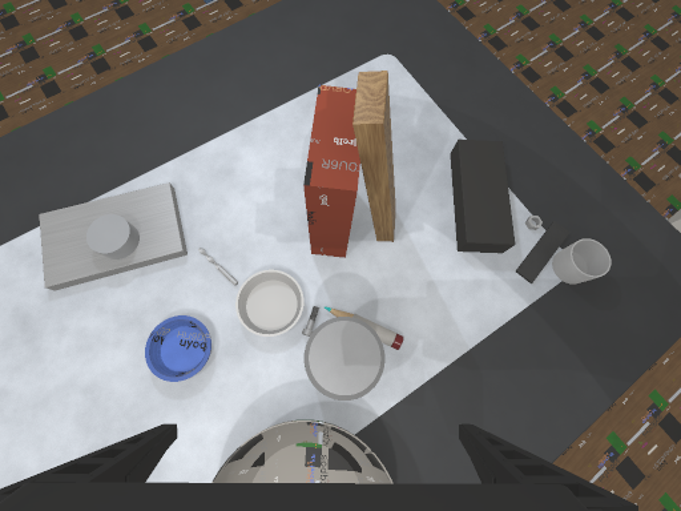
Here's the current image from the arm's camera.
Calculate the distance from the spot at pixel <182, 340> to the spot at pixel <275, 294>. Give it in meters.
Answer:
0.11 m.
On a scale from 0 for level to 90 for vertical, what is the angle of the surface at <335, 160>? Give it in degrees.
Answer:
0°.
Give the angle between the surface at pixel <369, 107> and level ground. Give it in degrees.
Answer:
12°.
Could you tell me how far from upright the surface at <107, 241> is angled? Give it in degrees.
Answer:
90°.
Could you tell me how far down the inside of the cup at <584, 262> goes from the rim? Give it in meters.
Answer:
0.04 m.
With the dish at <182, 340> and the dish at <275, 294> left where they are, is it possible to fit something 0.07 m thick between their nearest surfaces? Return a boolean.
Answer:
False
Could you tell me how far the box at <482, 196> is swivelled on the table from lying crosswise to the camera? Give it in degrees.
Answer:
88°.
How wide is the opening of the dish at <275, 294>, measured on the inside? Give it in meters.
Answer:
0.07 m.
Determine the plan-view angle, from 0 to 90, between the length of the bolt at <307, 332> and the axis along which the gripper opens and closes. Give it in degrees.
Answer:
72°.
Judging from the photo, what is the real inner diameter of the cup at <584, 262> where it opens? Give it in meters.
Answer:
0.04 m.
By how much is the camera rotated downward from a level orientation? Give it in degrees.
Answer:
72°.
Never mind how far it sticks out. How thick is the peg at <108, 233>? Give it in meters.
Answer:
0.05 m.
